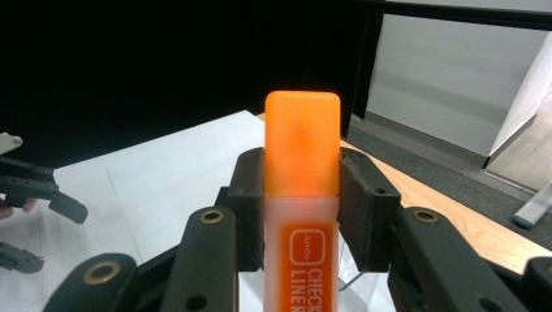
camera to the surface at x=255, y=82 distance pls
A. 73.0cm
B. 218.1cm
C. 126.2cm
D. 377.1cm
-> C
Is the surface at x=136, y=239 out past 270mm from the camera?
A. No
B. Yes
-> B
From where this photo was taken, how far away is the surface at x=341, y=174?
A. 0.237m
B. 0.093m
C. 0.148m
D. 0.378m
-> B
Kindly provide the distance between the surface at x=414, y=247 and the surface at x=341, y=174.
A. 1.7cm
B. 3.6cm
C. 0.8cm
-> B
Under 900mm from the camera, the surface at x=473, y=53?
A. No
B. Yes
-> A
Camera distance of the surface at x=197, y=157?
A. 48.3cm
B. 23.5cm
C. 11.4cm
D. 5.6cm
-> A
